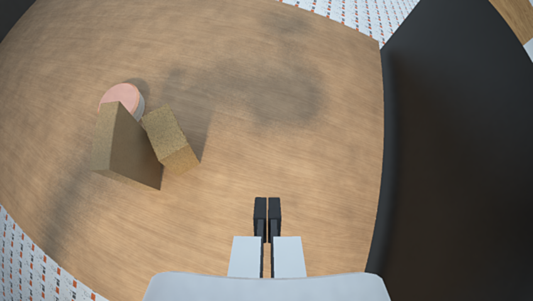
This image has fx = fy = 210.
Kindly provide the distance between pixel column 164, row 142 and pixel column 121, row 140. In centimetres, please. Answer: 5.2
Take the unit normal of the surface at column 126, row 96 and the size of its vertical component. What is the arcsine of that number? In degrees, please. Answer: 90
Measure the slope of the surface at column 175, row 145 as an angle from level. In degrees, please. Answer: 0
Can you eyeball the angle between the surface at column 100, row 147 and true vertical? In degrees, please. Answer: 90
